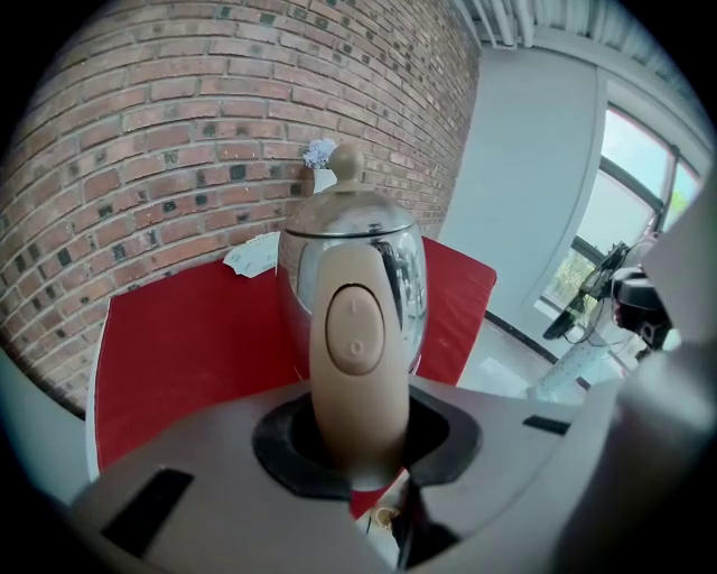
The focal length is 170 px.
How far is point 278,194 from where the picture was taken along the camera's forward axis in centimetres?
45.7

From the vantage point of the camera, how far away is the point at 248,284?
0.346 m

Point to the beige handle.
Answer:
(356, 338)

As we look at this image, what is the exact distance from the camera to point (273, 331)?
0.859ft

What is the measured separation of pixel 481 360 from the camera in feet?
3.839

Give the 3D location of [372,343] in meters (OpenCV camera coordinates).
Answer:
(0.005, 0.023, 0.065)

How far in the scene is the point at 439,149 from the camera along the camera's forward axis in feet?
2.948

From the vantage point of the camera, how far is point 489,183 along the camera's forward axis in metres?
1.137

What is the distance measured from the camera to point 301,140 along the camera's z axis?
0.406m

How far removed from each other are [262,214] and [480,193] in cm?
170.9

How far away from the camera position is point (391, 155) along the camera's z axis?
671 millimetres

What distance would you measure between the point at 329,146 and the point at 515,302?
6.208ft

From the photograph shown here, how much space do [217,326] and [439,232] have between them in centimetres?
186.1

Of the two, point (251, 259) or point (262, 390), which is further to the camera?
point (251, 259)

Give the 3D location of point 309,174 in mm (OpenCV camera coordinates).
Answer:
(-164, -374, 488)

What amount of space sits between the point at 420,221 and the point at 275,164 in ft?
3.524

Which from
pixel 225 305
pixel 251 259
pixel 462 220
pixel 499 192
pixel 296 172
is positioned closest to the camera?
pixel 225 305

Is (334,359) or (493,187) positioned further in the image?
(493,187)
